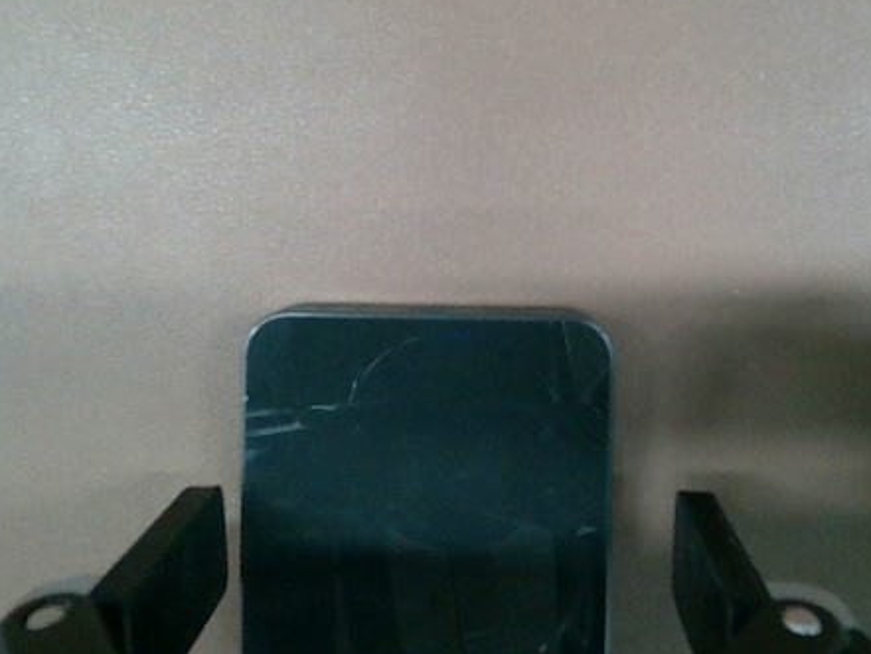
- i need the depth for the phone near 427,502
No need to be exact.
- about 15 cm
